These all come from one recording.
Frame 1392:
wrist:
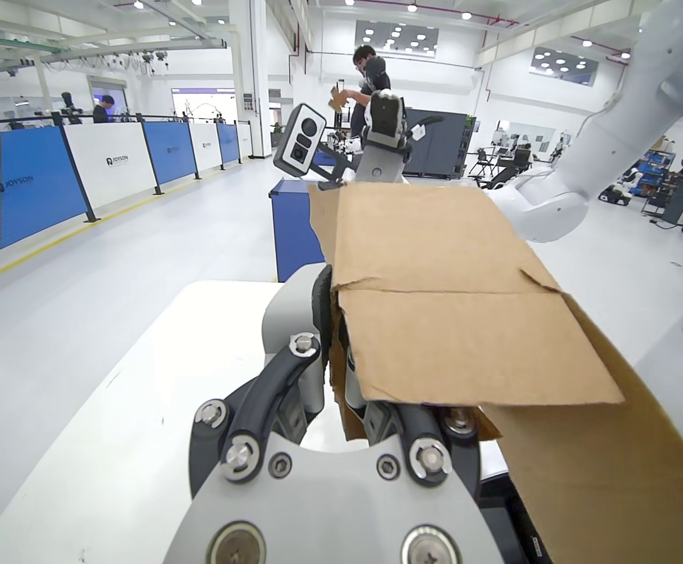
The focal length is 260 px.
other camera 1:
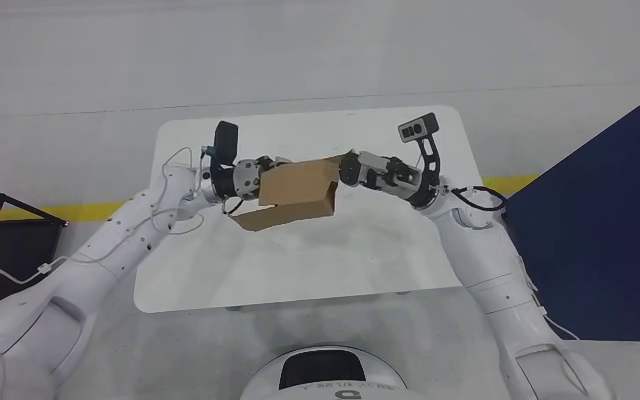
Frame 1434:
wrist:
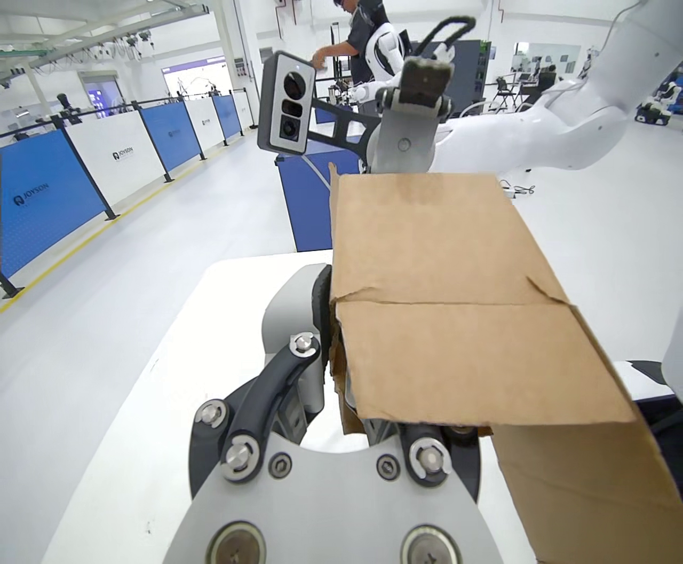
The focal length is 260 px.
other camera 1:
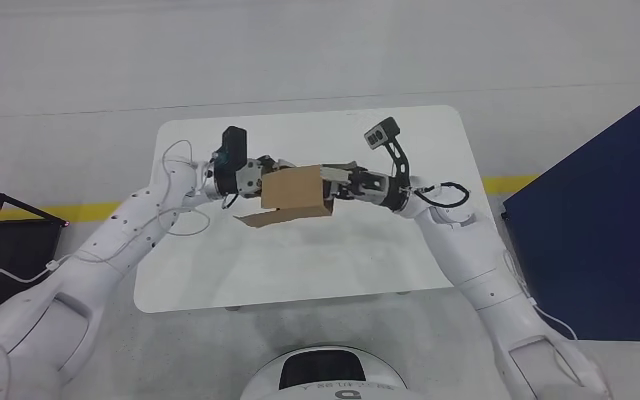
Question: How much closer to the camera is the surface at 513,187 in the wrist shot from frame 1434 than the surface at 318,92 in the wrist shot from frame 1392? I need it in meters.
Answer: 5.52 m

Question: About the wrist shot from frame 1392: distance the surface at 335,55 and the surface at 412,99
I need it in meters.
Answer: 2.69 m

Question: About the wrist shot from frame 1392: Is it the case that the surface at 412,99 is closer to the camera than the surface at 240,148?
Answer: no

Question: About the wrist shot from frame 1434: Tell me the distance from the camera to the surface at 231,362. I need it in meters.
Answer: 0.46 m

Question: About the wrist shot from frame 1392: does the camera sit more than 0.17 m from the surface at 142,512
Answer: yes

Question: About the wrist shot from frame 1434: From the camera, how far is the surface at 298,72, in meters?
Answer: 0.18 m

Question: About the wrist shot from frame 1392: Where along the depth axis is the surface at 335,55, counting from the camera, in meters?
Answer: 7.42 m

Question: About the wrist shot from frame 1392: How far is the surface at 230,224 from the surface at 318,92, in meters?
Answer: 7.42 m

